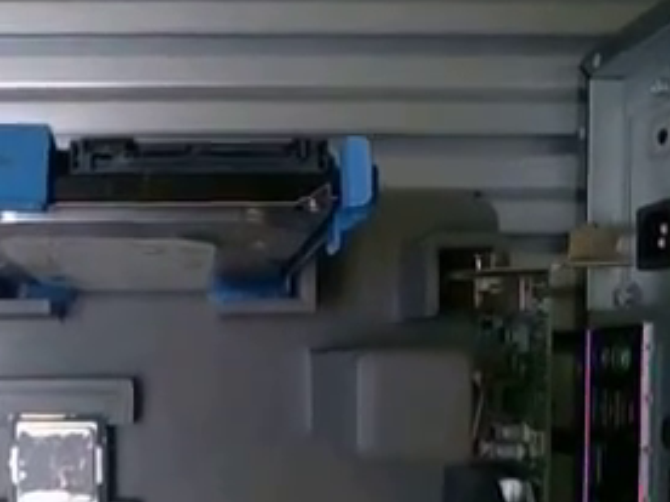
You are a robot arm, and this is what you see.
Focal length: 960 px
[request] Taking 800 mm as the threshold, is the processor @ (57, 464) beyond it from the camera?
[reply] No.
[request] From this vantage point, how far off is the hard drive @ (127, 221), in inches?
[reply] 8.9 in.
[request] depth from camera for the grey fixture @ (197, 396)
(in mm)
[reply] 364 mm.
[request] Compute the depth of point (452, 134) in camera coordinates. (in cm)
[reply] 40.2 cm.
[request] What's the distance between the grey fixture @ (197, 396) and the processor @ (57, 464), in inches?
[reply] 2.4 in.
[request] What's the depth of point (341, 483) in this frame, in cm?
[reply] 37.0 cm.
